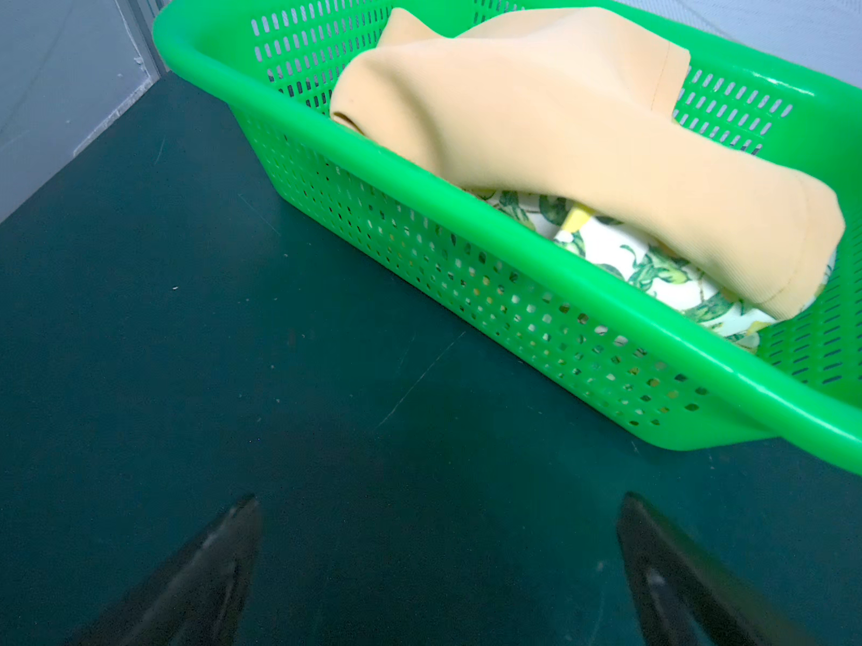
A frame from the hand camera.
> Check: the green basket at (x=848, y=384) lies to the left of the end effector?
No.
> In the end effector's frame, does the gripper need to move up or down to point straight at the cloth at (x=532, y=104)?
Up.
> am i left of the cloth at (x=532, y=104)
Yes.
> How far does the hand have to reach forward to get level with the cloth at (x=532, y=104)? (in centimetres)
About 10.7 centimetres.
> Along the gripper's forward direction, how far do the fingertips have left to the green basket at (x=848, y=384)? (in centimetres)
About 4.1 centimetres.
